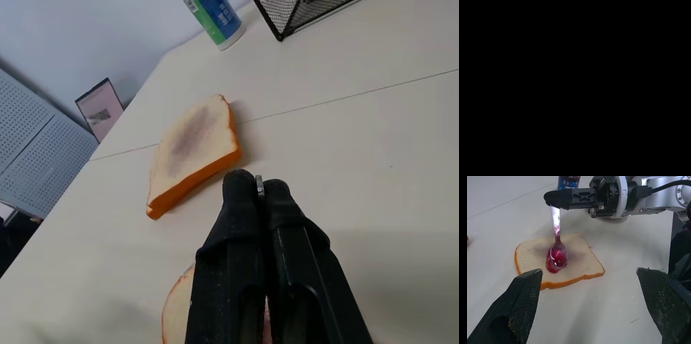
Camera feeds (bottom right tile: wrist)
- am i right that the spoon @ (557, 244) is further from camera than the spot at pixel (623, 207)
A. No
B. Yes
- B. Yes
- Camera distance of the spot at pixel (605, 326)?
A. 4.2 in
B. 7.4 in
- B. 7.4 in
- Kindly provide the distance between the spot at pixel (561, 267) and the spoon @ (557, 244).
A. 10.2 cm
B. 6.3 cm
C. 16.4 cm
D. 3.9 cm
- D. 3.9 cm
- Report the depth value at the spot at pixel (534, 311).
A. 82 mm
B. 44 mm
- A. 82 mm
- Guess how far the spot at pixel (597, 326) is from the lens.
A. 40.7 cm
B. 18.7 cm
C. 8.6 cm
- B. 18.7 cm
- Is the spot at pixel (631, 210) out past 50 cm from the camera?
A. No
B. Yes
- A. No
